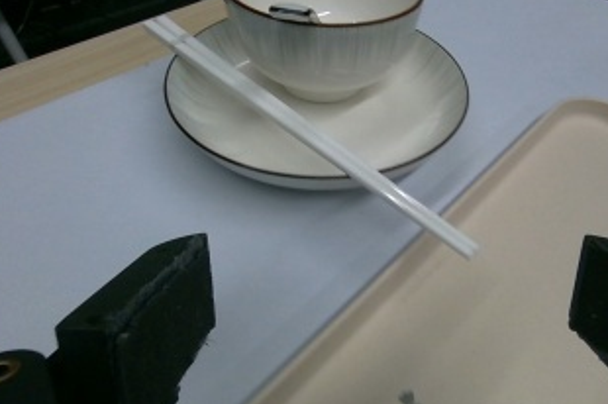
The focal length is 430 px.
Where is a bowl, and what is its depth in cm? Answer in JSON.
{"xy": [324, 40], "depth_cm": 21.4}
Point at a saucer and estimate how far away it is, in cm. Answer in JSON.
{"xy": [393, 124], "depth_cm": 27.4}
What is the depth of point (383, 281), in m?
0.197
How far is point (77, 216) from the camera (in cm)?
22.1
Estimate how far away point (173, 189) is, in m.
0.236
